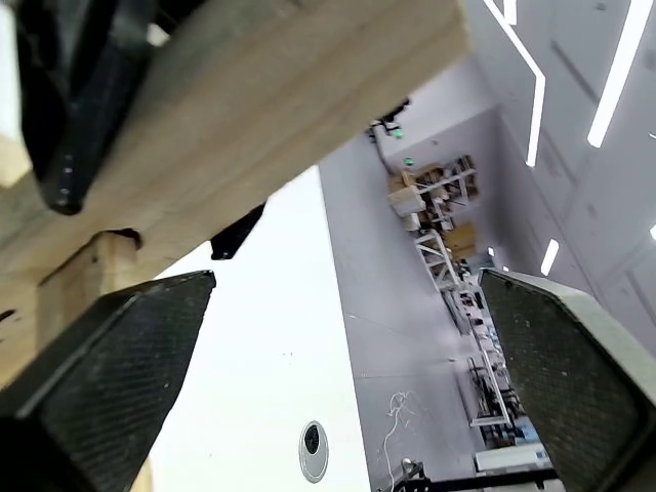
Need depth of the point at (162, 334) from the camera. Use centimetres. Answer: 7.1
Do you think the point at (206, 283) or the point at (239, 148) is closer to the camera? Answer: point at (239, 148)
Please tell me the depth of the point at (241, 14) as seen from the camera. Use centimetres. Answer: 5.0
